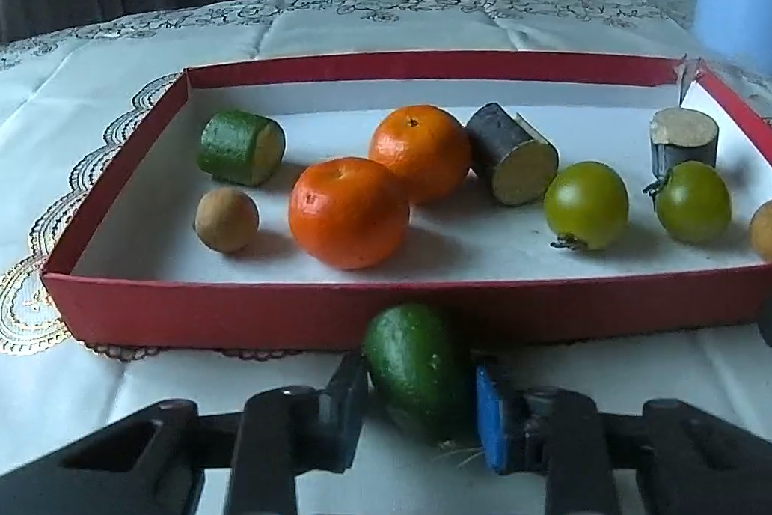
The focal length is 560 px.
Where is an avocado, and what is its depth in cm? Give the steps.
Position in the image: (418, 370)
Endpoints: (399, 305), (445, 441)
Size in pixels = √((445 − 399)² + (441 − 305)²) = 144 px
True size ≈ 4.0 cm
Depth = focal length × true size / size in pixels = 560 × 4.0 / 144 = 15.6 cm
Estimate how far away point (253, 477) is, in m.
0.073
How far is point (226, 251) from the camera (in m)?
0.209
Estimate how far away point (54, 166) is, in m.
0.277
